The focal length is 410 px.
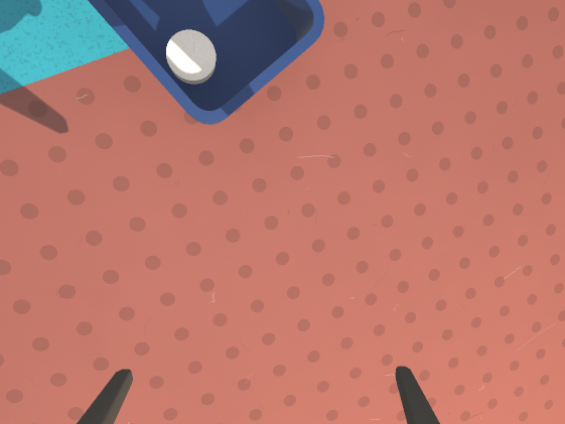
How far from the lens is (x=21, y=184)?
6.80 inches

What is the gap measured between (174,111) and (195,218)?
0.048 m

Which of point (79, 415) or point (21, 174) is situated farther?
point (79, 415)

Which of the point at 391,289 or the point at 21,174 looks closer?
the point at 21,174

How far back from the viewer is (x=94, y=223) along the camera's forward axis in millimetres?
180

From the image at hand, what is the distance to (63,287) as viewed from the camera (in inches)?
7.21

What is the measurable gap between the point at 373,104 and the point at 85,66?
0.125m

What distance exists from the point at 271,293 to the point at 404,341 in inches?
3.18

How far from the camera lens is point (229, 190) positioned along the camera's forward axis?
0.188 metres

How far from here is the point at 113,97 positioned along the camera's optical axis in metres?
0.172

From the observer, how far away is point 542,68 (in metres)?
0.204

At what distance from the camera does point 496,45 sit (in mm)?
197

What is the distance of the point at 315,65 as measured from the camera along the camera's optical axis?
184mm

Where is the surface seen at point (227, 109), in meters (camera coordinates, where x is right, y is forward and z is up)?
(-0.020, 0.148, 0.037)

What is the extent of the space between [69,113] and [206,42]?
6.4 cm

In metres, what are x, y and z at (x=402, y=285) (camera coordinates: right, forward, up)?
(0.064, 0.212, -0.039)
